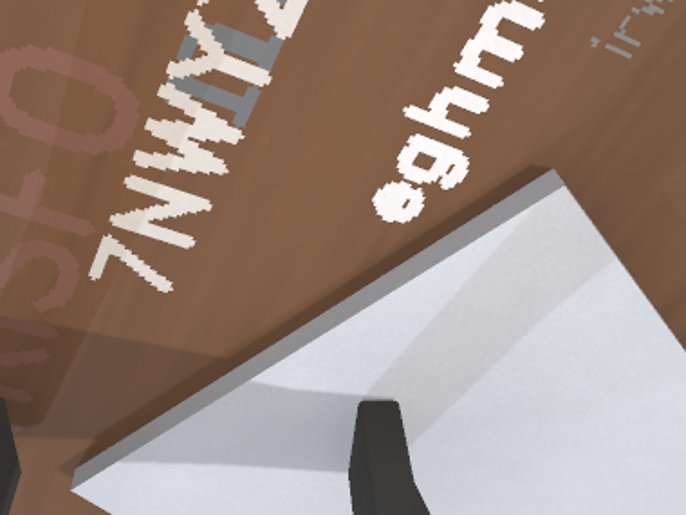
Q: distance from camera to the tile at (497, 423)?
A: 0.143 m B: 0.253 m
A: A
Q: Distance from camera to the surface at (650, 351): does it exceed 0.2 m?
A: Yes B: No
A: B
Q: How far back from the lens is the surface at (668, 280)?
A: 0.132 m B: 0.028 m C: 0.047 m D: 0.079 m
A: A
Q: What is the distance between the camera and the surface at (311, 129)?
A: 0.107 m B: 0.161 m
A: A
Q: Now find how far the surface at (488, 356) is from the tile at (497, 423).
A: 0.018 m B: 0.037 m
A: A
